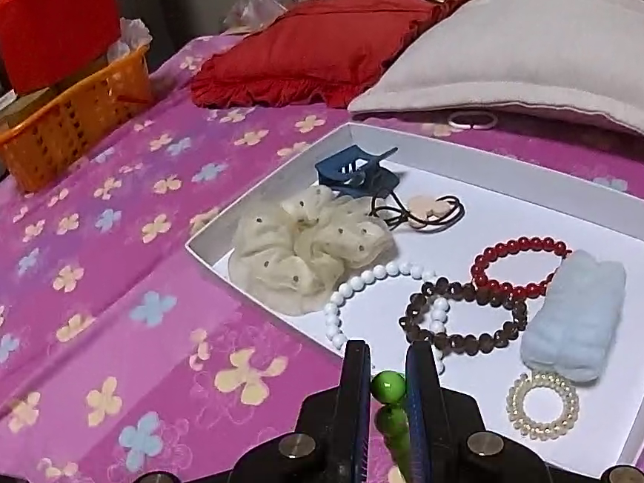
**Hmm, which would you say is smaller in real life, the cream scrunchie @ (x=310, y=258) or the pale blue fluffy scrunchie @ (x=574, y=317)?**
pale blue fluffy scrunchie

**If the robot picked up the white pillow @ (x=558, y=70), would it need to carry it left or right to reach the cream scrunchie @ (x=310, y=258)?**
left

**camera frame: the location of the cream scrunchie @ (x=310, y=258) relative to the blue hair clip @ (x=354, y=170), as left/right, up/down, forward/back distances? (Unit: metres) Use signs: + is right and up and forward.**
-0.025, -0.073, -0.089

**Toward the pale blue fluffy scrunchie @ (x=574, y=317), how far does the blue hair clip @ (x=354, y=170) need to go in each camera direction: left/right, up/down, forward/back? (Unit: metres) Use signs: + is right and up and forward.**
0.127, -0.103, -0.166

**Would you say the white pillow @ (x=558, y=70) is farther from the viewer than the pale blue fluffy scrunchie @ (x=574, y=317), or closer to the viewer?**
farther

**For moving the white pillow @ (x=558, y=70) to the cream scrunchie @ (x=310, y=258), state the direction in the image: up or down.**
down

